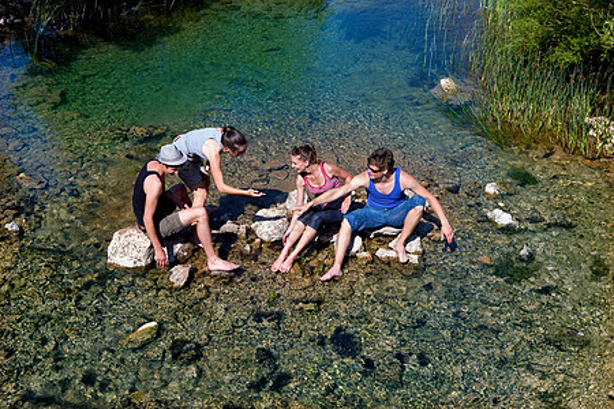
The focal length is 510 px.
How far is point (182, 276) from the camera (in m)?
6.398
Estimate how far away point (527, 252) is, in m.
6.670
